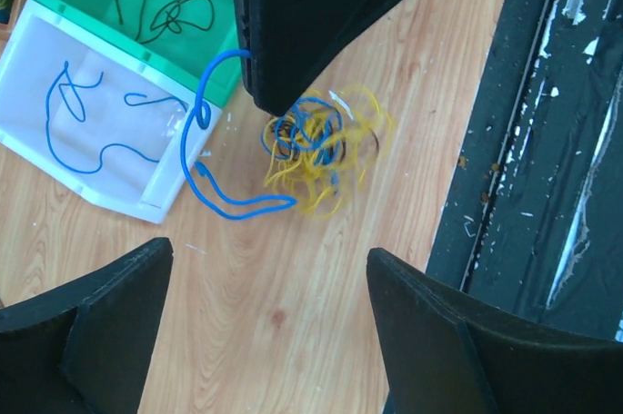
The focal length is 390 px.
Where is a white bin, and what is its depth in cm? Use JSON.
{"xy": [108, 187], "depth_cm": 34.7}
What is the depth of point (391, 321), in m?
0.12
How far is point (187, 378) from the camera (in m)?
0.39
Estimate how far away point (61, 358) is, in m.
0.07
